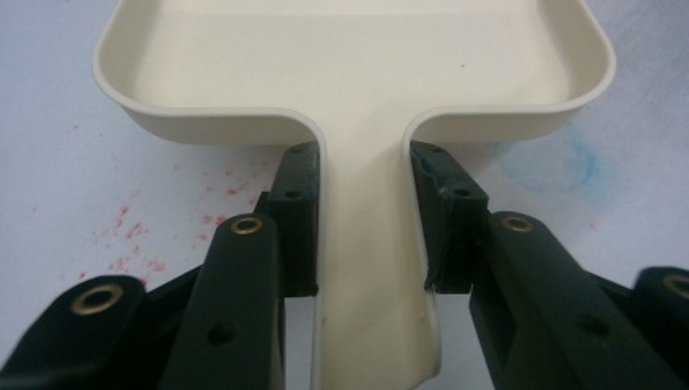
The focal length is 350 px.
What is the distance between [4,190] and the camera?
188 mm

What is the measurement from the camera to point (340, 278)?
100 mm

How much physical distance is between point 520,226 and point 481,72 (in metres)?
0.081

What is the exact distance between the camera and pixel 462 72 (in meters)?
0.134

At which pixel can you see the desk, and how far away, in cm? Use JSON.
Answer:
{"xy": [65, 122], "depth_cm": 20.5}

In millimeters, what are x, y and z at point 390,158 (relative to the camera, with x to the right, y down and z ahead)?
(15, -12, 116)

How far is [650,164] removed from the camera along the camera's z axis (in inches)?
6.37

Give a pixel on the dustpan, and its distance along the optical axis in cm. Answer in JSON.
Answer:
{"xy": [356, 73], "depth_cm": 13.7}

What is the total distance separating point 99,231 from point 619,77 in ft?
0.912

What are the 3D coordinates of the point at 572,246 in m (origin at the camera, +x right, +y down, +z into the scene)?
(0.097, 0.022, 0.150)

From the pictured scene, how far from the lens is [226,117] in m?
0.098

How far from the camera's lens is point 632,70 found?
185 mm

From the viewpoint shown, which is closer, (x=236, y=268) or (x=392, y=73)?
(x=236, y=268)

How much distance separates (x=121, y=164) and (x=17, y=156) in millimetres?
66

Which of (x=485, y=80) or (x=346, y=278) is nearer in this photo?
(x=346, y=278)

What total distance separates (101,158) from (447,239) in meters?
0.195

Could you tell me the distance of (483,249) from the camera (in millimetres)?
75

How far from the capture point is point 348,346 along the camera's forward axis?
0.300ft

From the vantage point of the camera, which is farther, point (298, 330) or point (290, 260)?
point (298, 330)
